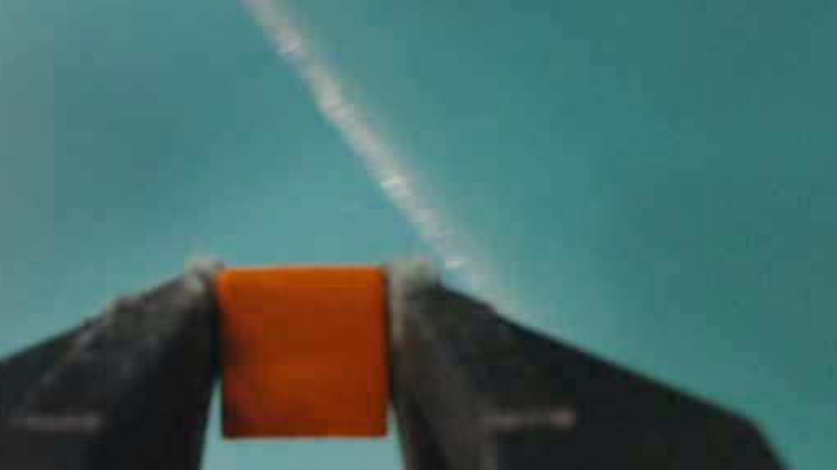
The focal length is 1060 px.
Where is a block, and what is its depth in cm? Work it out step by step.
Pixel: (301, 351)
Edges: (301, 268), (301, 438)
Size in the image = 438 − 268 = 170 px
Real size ≈ 2.4 cm
Depth = focal length × real size / size in the image = 1060 × 2.4 / 170 = 15.0 cm
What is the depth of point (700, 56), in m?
0.300
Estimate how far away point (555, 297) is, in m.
0.308
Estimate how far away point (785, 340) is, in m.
0.298
